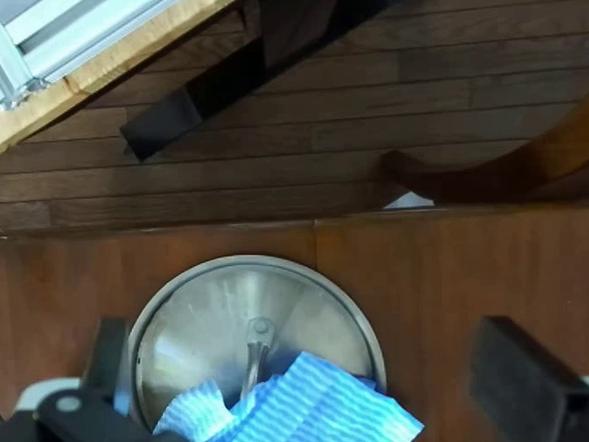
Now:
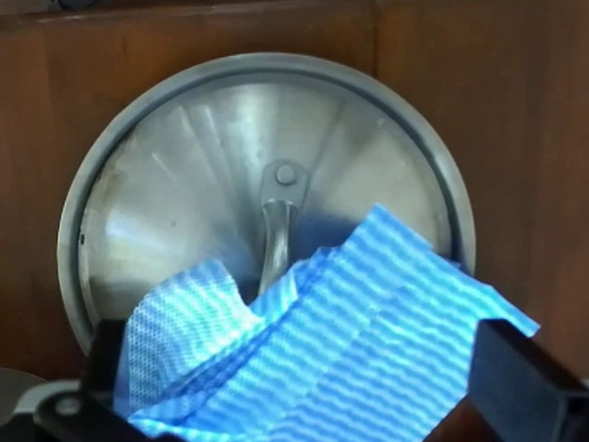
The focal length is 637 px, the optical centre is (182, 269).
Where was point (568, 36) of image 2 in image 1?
[432, 246]
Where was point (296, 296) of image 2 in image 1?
[255, 404]
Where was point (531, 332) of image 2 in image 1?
[419, 430]
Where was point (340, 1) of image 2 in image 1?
[294, 225]
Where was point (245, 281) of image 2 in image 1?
[241, 390]
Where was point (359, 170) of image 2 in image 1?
[309, 323]
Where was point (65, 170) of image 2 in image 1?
[130, 319]
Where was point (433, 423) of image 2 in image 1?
out of view
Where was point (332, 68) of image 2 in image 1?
[288, 264]
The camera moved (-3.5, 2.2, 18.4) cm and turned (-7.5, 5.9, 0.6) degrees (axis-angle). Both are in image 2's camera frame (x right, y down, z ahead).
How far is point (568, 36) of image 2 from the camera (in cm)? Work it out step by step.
Same point in image 1: (432, 246)
Lens distortion: small
Corrected for the turn = (432, 246) rotated by (7.5, -5.9, -0.6) degrees = (361, 162)
Disparity in x = 361 - 568 = -207 px
Pixels from centre = 361 - 182 = 179 px
Depth = (focal length * move right - pixels from centre * move ahead) / disparity = (637 * (-3.5) - 179 * 18.4) / (-207) = (-2229.5 - 3293.6) / (-207) = -5523.1 / (-207) = 26.7 cm
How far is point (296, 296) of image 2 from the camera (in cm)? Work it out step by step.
Same point in image 1: (255, 404)
Lens distortion: small
Corrected for the turn = (255, 404) rotated by (7.5, -5.9, -0.6) degrees = (189, 318)
Disparity in x = 189 - 296 = -107 px
Pixels from centre = 189 - 182 = 7 px
Depth = (focal length * move right - pixels from centre * move ahead) / disparity = (637 * (-3.5) - 7 * 18.4) / (-107) = (-2229.5 - 128.8) / (-107) = -2358.3 / (-107) = 22.0 cm
